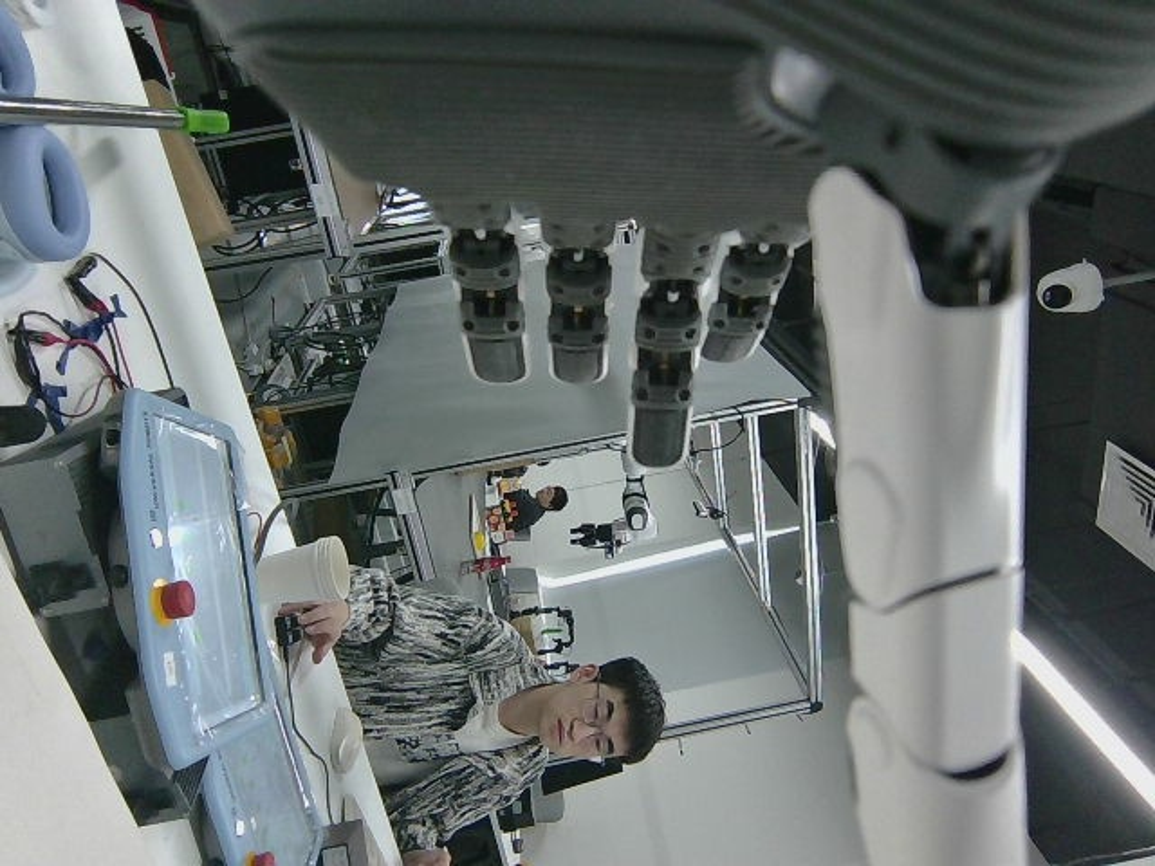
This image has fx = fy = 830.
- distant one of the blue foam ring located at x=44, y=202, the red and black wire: the red and black wire
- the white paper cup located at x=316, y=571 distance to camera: 1.03 m
